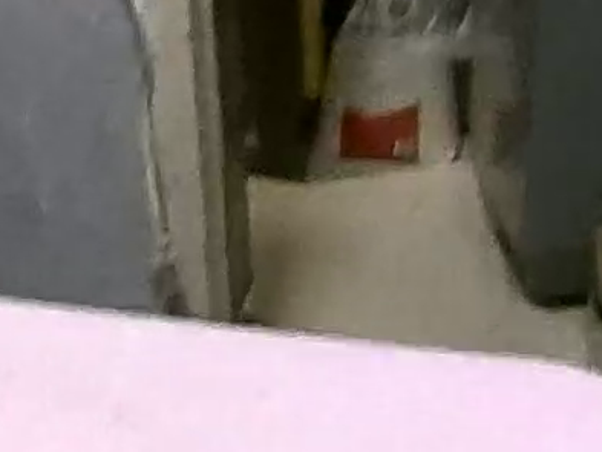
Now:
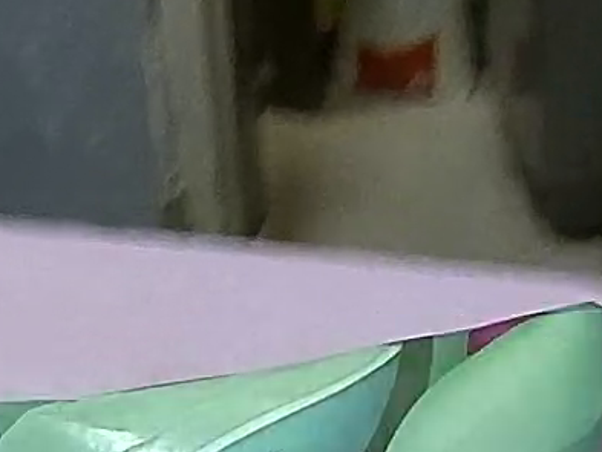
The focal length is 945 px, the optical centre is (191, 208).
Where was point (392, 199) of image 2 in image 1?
[375, 266]
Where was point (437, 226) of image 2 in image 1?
[419, 292]
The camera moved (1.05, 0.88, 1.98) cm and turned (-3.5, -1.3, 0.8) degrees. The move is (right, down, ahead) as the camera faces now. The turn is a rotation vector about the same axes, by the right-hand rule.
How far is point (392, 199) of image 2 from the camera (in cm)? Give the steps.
Match in image 1: (375, 266)
Lens distortion: small
Corrected for the turn = (375, 266) rotated by (3.5, 1.3, -0.8) degrees = (397, 206)
Disparity in y = 206 - 199 = 7 px, too small to triangulate
Estimated depth ~ 134.4 cm
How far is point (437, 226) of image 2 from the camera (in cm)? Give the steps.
Match in image 1: (419, 292)
Lens distortion: small
Corrected for the turn = (419, 292) rotated by (3.5, 1.3, -0.8) degrees = (442, 231)
Disparity in x = 442 - 437 = 5 px, too small to triangulate
Estimated depth ~ 126.4 cm
